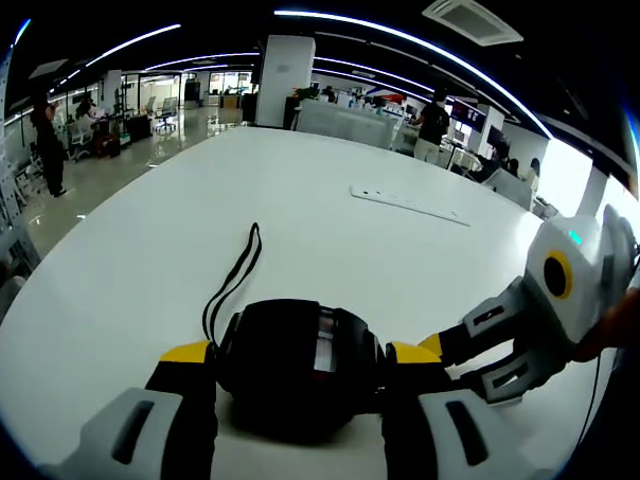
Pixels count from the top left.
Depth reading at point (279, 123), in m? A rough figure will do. 4.53
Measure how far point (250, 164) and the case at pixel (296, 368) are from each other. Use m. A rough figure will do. 0.46
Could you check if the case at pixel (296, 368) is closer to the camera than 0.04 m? no
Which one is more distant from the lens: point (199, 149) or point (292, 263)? point (199, 149)
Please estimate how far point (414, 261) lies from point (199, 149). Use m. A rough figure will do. 0.58
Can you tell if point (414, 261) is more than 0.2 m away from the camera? yes
